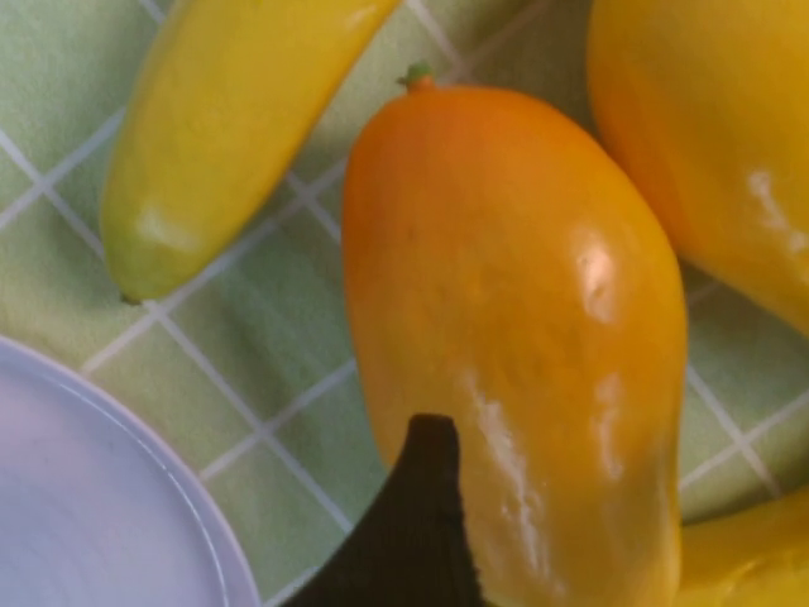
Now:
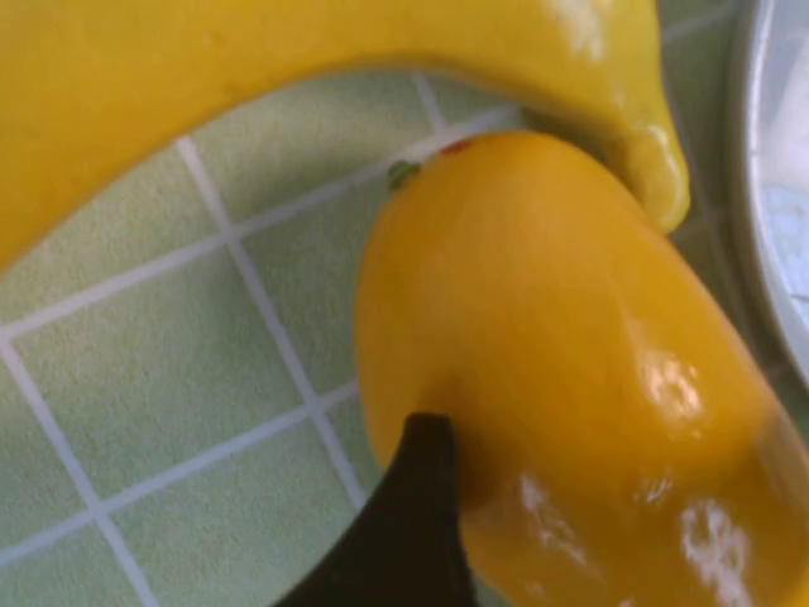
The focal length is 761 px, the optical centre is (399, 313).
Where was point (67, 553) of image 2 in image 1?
hidden
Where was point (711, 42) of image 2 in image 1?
out of view
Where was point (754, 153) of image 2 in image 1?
out of view
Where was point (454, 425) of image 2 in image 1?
on the gripper
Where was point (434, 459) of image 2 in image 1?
on the gripper
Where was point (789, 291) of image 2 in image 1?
out of view
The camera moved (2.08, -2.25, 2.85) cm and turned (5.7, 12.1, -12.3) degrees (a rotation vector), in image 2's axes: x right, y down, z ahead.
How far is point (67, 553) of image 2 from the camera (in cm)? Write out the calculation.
Match in image 1: hidden, so can't triangulate
Depth ≈ 15.1 cm
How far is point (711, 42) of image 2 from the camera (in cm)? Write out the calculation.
Match in image 1: out of view, so can't triangulate
Depth ≈ 15.7 cm
